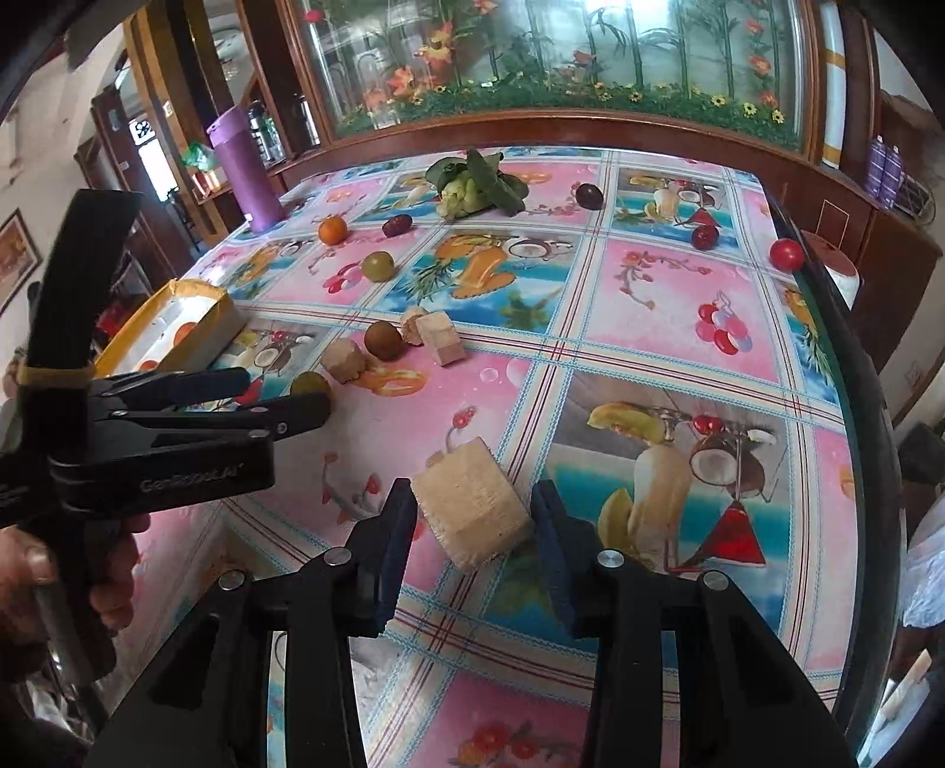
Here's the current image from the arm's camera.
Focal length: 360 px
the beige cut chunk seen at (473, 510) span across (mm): 28
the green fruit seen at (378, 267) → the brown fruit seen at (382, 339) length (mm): 92
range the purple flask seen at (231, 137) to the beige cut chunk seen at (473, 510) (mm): 589
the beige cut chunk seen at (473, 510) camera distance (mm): 106
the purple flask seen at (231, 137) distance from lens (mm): 342
